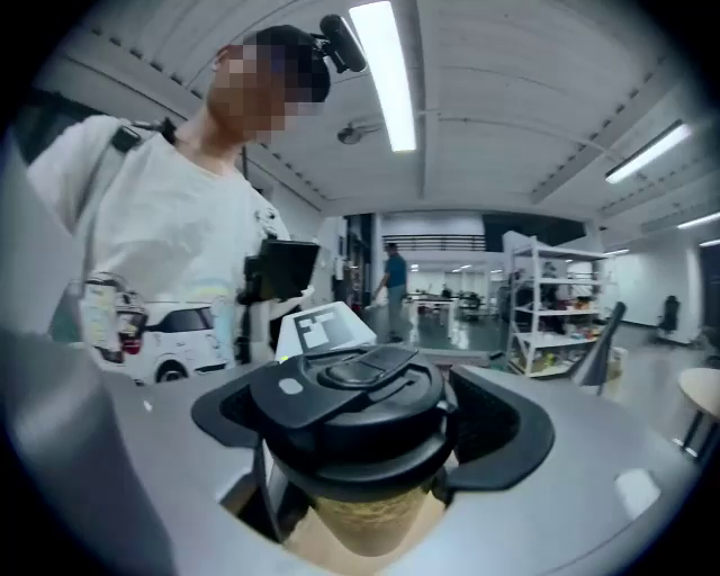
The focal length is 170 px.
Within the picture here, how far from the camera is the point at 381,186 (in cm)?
231.9

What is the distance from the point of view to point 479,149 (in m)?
1.306

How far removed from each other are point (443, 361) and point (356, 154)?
112.64 inches

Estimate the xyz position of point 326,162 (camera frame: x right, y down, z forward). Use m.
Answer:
(-0.468, -1.528, 1.798)

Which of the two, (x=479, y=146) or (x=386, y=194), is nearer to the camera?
(x=479, y=146)

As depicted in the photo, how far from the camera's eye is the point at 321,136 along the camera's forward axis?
135.8cm

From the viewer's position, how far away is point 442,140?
1306 mm

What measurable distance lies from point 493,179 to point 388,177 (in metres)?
1.448

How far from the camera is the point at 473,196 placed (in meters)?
2.155

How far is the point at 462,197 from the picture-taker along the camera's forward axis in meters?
2.208

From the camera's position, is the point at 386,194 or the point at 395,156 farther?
the point at 386,194

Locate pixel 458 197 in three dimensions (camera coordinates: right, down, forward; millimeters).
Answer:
(1424, -1359, 2228)

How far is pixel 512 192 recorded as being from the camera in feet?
6.306

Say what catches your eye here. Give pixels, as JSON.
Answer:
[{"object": "lid", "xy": [350, 395]}]

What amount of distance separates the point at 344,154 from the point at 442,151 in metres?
1.096

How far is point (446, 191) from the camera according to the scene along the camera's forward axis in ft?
7.455

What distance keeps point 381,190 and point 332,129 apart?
1.310 m

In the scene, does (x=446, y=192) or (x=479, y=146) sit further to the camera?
(x=446, y=192)
